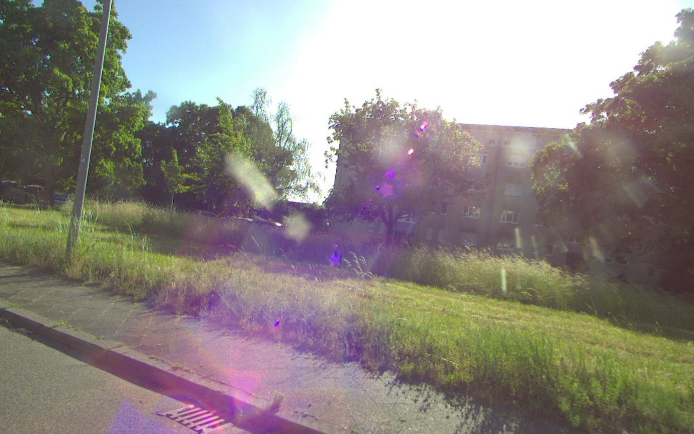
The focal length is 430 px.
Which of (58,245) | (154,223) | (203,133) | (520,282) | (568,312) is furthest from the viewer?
(203,133)

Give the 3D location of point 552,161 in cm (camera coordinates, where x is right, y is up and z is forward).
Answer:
(1025, 267, 2145)

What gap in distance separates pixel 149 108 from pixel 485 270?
26.0 m

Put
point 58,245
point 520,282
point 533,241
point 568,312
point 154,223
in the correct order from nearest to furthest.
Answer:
point 58,245
point 568,312
point 520,282
point 154,223
point 533,241

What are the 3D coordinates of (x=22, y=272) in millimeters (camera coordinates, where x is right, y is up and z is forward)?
(-5798, -947, 7601)

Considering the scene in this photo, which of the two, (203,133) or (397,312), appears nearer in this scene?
(397,312)

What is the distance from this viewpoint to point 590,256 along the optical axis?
39.0 metres

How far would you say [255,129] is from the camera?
171ft

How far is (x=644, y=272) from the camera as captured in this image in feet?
126

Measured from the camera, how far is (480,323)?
7695 millimetres

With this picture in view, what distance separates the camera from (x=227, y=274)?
8.52 metres

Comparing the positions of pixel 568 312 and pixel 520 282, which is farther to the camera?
pixel 520 282

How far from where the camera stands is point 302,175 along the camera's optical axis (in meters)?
48.8

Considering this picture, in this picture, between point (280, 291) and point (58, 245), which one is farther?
point (58, 245)

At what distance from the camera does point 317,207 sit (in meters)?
46.8

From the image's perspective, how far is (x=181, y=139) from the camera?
6347 centimetres

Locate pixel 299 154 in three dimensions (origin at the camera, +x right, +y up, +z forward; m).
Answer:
(-5.49, 7.01, 49.90)

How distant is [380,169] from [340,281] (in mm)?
20450

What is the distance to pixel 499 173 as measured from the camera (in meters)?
43.0

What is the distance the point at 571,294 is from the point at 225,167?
16.8m

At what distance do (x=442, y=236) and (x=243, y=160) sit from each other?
27.1 metres

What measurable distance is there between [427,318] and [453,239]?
37765 mm

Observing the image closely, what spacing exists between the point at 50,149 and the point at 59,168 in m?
1.15
